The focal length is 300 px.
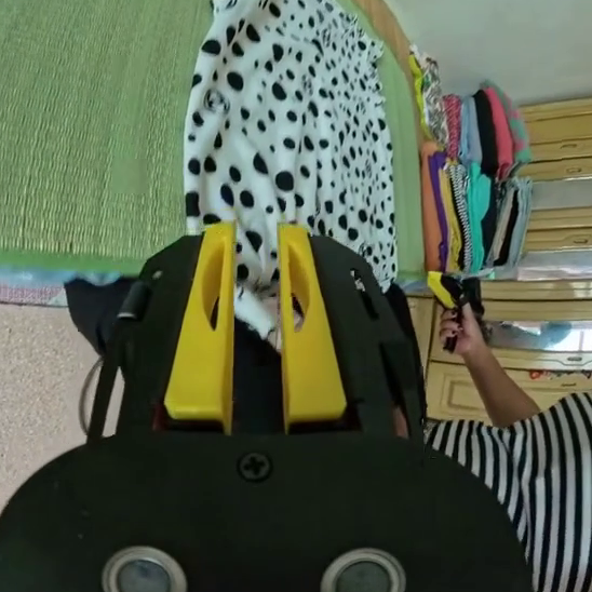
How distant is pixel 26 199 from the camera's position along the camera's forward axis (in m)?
0.180

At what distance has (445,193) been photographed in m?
0.992

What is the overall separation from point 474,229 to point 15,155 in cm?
122.7

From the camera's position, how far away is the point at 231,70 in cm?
32.6

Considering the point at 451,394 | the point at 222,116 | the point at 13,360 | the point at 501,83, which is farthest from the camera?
the point at 451,394

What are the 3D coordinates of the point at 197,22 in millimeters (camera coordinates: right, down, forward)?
(-126, -364, 280)

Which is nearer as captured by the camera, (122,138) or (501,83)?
(122,138)

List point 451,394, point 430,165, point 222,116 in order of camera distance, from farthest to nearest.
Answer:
1. point 451,394
2. point 430,165
3. point 222,116

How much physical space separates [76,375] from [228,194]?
0.834 meters

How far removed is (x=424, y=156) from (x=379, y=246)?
0.559 metres

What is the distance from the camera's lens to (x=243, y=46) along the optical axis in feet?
1.088

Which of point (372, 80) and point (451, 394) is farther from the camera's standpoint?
point (451, 394)

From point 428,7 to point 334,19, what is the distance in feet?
2.657

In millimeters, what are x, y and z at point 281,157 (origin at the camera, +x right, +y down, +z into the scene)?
(-18, -201, 407)

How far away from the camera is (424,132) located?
1.105 m

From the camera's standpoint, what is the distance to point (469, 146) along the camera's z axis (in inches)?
51.87

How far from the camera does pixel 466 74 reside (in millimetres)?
1253

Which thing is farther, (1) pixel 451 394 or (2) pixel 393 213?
(1) pixel 451 394

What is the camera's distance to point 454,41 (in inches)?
39.86

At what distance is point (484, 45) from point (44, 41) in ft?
5.764

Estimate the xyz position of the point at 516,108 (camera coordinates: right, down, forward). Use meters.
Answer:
(1.261, -0.932, 1.202)

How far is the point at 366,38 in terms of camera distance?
60.8cm

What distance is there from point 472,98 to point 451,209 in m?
0.905
